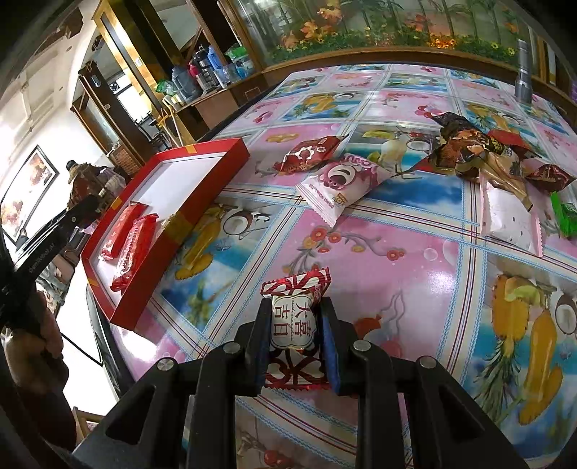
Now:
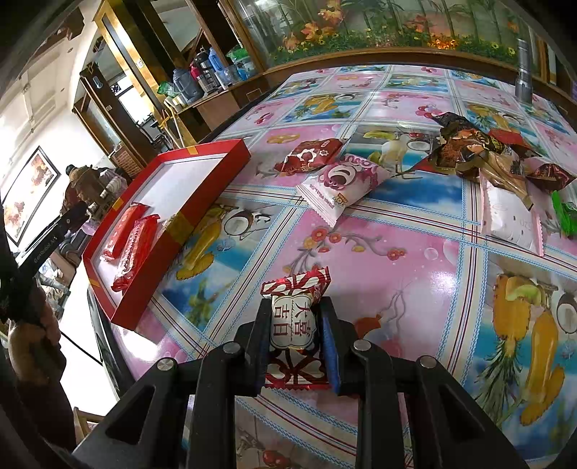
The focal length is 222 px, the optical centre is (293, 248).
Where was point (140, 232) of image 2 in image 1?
[138, 231]
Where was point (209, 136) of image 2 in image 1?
[207, 135]
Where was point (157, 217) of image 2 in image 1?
[156, 216]
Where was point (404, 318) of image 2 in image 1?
[404, 318]
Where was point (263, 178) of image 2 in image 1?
[261, 177]
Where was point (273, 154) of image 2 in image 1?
[272, 153]
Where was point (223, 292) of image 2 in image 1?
[222, 292]
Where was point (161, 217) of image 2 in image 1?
[160, 216]
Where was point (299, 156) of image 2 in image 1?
[298, 154]
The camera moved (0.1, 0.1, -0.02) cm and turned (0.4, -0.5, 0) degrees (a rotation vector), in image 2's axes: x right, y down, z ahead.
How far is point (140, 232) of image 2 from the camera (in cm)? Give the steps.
Same point in image 1: (138, 231)
Lens distortion: too large to triangulate
Depth by eye ~ 23.0 cm
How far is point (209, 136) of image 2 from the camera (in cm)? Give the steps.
Same point in image 1: (207, 135)
Lens distortion: too large to triangulate
Depth by eye ~ 41.5 cm
